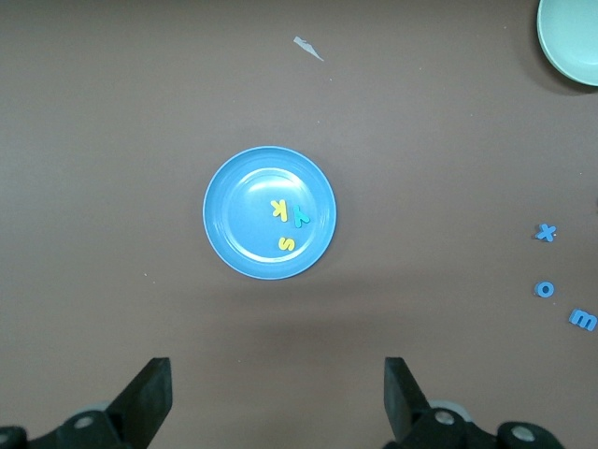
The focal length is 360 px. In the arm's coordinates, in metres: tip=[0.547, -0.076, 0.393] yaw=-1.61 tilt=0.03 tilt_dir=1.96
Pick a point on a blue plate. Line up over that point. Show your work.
Blue plate: pixel (238, 220)
Spot straight below the gripper: (302, 243)
Offset right in the image ≈ -0.096 m
Offset up in the image ≈ 0.038 m
Image right, in the arm's axes = (cos(yaw), sin(yaw)) = (cos(-1.61), sin(-1.61)) = (-0.039, -0.999)
Image up, in the arm's axes = (-sin(yaw), cos(yaw)) = (0.999, -0.039)
Move = offset right × image right + offset up × image up = -0.096 × (-0.039, -0.999) + 0.038 × (0.999, -0.039) = (0.042, 0.094) m
Target = tip + move = (0.547, -0.076) + (0.042, 0.094) = (0.589, 0.018) m
Length of the move = √(0.042² + 0.094²) = 0.103 m
Lined up already (within 0.02 m)? 0.103 ≥ 0.02, so no
